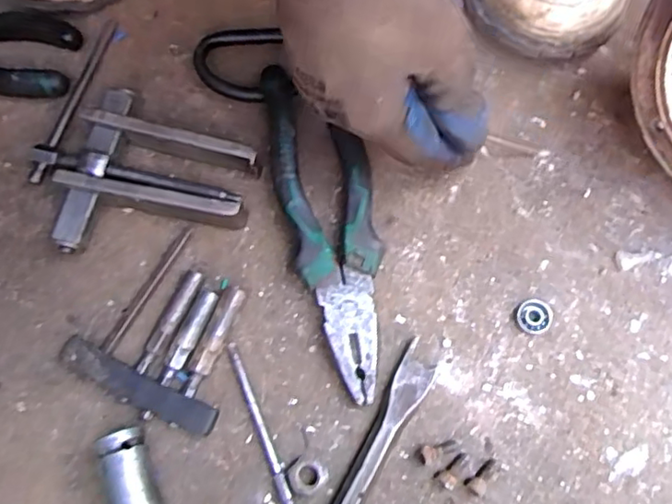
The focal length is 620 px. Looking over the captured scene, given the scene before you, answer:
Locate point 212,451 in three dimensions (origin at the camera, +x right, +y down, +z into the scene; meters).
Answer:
(-0.066, 0.107, 0.335)

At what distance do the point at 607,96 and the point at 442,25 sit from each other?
164mm

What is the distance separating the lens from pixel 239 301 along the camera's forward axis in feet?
1.14

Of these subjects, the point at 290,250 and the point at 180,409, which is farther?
the point at 290,250

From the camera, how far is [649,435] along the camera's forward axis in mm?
322

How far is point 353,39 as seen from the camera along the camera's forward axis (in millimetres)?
266

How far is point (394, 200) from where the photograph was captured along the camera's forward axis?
369mm

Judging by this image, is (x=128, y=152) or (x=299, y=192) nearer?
(x=299, y=192)

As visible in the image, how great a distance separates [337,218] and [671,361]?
0.20 metres

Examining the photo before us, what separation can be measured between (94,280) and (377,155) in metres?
0.18

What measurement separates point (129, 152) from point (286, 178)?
0.10 meters

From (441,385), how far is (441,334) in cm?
2.8

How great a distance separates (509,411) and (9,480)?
0.884 ft

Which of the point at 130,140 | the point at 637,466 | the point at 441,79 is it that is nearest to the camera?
the point at 441,79

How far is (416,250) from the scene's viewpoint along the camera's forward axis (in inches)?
14.11

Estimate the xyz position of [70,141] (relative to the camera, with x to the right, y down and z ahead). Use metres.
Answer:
(-0.159, -0.066, 0.384)

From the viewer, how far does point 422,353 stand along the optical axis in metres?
0.34

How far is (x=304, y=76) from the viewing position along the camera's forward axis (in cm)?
29.7

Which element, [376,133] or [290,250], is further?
[290,250]

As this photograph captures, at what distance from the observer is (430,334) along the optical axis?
34.4cm

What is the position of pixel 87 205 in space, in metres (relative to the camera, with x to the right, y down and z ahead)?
(-0.139, -0.026, 0.356)

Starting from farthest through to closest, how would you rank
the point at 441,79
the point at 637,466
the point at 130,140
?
the point at 130,140
the point at 637,466
the point at 441,79

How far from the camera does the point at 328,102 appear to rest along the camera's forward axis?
0.949 feet
